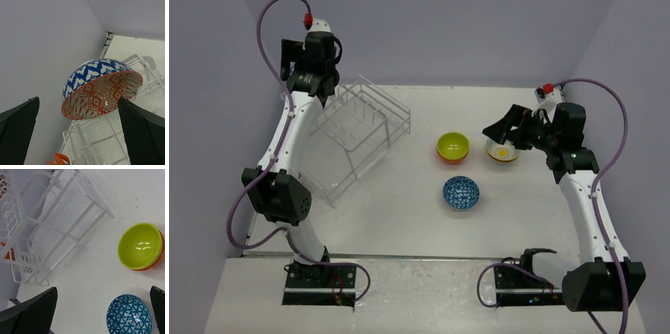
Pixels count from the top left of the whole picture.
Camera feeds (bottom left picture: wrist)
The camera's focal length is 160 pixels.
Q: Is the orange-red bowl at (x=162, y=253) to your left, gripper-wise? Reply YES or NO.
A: NO
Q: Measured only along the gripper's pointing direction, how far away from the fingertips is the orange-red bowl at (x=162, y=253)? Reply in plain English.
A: The orange-red bowl at (x=162, y=253) is 6.0 inches ahead.
